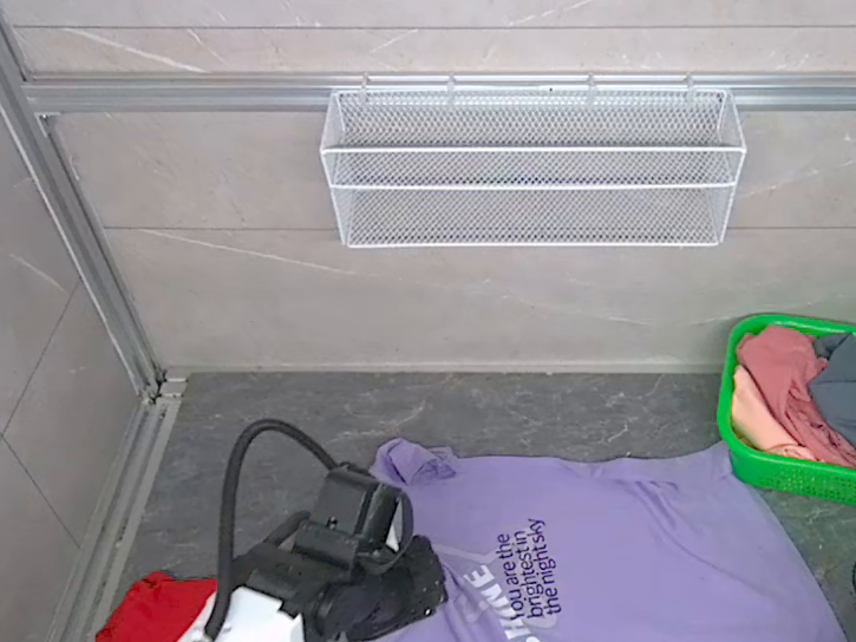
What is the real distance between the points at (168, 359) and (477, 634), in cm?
63.6
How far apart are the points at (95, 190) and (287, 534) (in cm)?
62.9
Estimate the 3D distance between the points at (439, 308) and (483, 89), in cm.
33.9
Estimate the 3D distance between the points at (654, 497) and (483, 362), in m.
0.34
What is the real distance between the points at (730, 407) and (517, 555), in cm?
32.3
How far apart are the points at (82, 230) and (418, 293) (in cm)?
41.7
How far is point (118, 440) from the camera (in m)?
1.22
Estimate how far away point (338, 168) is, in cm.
90.6
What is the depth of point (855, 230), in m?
1.08
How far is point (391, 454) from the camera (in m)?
1.09
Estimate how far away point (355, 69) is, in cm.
92.2
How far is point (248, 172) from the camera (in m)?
1.02
